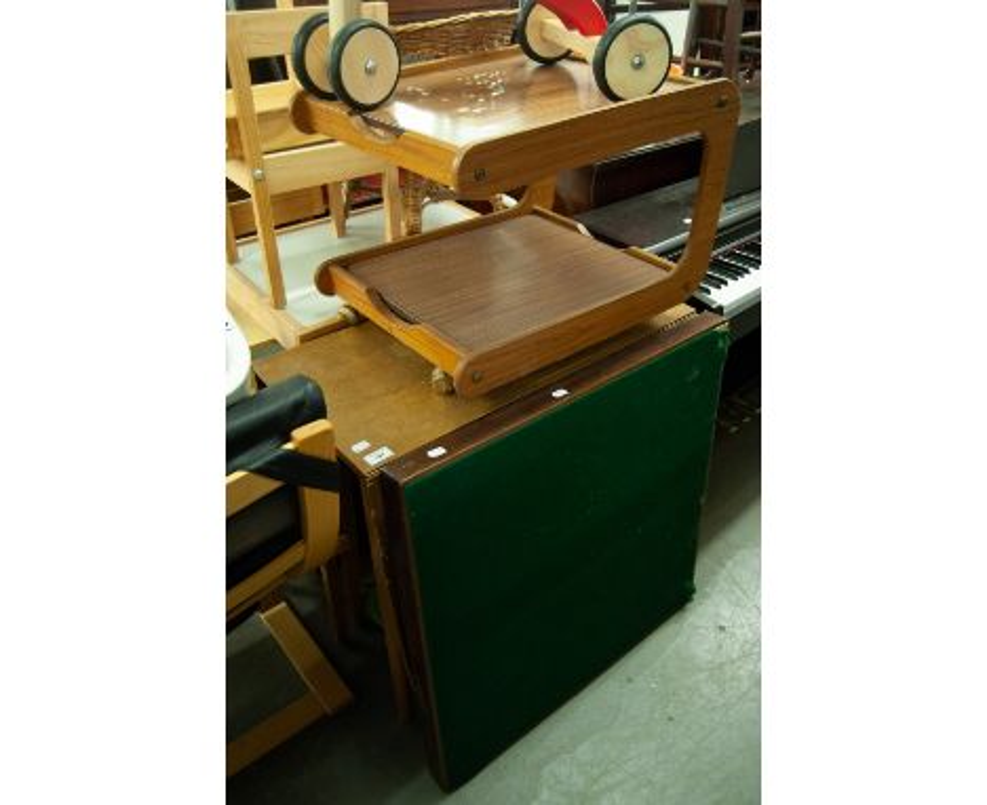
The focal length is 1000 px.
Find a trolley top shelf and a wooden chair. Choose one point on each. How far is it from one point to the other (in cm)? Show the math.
Trolley top shelf: at (515, 119), depth ~ 155.0 cm
Wooden chair: at (281, 555), depth ~ 156.5 cm
Gap in the image plane ~ 77.0 cm
Depth gap = 156.5 - 155.0 = 1.5 cm
Distance = sqrt(gap in the image plane**2 + depth gap**2) = sqrt(77.0**2 + 1.5**2) = 77.0 cm
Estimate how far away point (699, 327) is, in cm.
189.5
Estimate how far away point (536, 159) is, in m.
1.470
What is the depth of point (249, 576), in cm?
153.8
